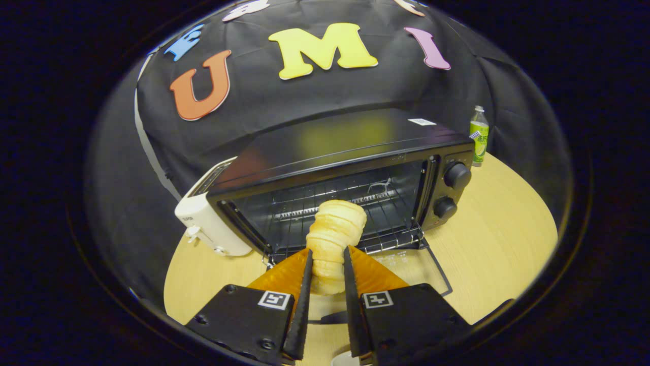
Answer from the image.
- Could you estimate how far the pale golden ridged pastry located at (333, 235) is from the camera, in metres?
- About 0.137 metres from the camera.
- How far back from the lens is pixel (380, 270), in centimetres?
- I'd estimate 9.5 centimetres.
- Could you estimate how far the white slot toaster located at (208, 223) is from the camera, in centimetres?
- It's roughly 19.3 centimetres from the lens.
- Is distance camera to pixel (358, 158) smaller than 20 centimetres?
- Yep
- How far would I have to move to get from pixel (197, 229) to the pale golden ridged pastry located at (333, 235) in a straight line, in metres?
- They're about 0.224 metres apart.
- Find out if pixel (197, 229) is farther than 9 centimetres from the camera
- Yep
